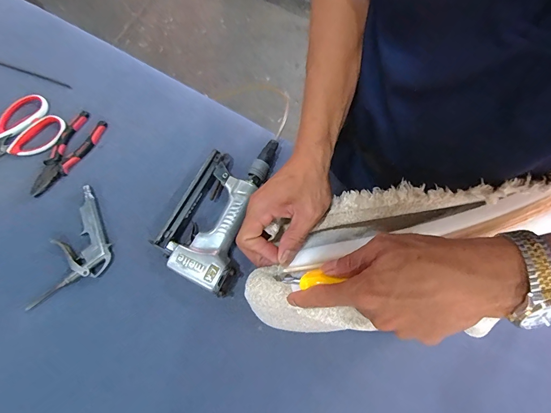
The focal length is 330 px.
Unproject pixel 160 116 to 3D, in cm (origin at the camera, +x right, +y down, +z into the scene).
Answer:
(-20.5, -15.9, 58.4)

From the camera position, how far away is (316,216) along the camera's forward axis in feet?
1.061

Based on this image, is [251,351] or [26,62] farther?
[26,62]

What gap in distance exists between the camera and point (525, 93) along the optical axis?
0.222 metres

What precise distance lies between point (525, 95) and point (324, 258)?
0.208 m

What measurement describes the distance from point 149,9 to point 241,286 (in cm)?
156.0

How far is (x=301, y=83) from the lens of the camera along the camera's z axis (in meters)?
1.488

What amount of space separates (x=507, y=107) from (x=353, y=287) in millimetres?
175

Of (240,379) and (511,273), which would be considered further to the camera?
(240,379)

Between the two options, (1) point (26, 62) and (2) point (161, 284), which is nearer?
(2) point (161, 284)

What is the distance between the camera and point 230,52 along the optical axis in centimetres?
149.8

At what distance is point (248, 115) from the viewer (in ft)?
4.667

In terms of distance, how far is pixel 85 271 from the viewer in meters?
0.487

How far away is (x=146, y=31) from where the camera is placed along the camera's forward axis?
4.841 feet

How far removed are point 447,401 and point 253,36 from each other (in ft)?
5.048

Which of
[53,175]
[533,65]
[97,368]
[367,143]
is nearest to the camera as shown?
[533,65]

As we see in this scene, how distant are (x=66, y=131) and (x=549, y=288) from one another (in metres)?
0.644

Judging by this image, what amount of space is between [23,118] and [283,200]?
507mm

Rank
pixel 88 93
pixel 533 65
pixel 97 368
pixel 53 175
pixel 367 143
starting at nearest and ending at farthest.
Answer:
pixel 533 65, pixel 367 143, pixel 97 368, pixel 53 175, pixel 88 93

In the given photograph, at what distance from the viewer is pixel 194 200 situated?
0.515 meters

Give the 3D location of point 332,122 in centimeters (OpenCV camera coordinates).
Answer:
(6.0, -8.8, 34.5)

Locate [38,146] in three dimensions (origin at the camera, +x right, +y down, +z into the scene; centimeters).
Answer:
(-39.0, -9.8, 54.1)

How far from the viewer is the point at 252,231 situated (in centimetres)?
32.7
